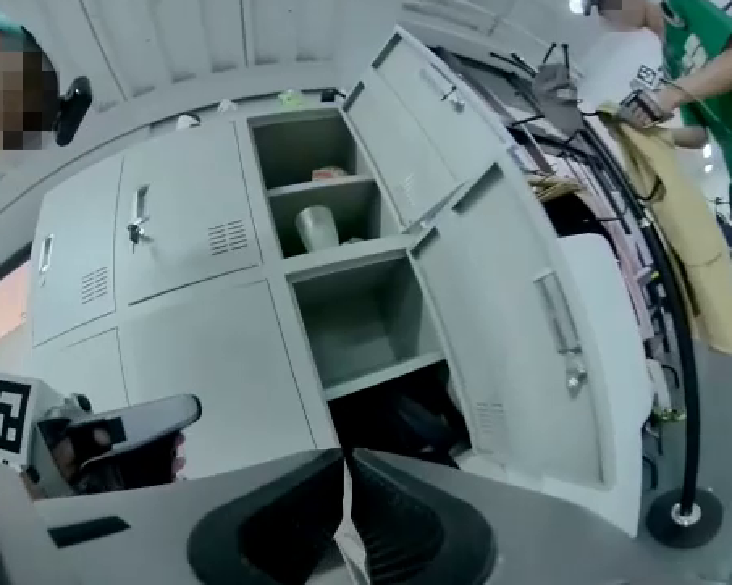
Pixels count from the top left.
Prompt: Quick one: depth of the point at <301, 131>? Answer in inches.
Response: It's about 24.3 inches away.

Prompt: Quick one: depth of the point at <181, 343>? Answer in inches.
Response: It's about 12.8 inches away.

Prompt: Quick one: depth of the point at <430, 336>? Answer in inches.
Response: It's about 22.5 inches away.

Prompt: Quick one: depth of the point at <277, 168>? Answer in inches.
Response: It's about 27.3 inches away.

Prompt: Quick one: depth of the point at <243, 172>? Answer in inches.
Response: It's about 18.3 inches away.

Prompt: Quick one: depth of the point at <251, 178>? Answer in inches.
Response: It's about 18.2 inches away.

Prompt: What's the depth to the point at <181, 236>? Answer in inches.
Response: It's 15.2 inches away.

